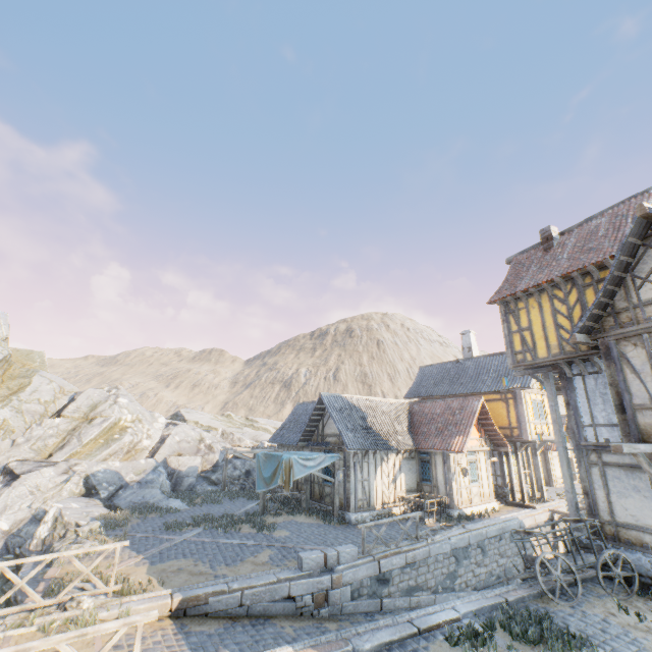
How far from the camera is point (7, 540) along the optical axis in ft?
51.4

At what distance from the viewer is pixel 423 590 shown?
12336 mm

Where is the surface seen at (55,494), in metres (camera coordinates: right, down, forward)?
(-14.95, 9.32, 18.02)

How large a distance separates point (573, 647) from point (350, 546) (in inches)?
243

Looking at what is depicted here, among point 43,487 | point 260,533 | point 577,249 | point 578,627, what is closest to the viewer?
point 578,627

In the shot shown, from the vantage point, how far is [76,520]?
14391 millimetres

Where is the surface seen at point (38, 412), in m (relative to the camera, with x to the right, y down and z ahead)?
(-20.48, 6.13, 23.20)

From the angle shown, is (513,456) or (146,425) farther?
(146,425)

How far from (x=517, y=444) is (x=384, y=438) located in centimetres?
926

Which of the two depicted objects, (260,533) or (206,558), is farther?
(260,533)

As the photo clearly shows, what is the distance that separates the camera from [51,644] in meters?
4.75

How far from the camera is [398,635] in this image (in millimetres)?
7070

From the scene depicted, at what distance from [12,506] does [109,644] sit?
58.2ft

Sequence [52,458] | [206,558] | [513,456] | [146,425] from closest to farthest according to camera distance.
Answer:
[206,558] < [52,458] < [513,456] < [146,425]

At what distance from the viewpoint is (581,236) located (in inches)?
523

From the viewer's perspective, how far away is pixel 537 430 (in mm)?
20781

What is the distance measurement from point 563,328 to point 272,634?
43.8ft

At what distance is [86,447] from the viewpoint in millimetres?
21344

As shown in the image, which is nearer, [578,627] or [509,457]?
[578,627]

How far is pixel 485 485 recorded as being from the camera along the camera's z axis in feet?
63.6

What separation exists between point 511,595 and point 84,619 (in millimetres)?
10522

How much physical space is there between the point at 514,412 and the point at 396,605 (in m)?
14.1

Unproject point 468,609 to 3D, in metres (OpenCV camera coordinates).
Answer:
(3.51, 7.01, 8.05)
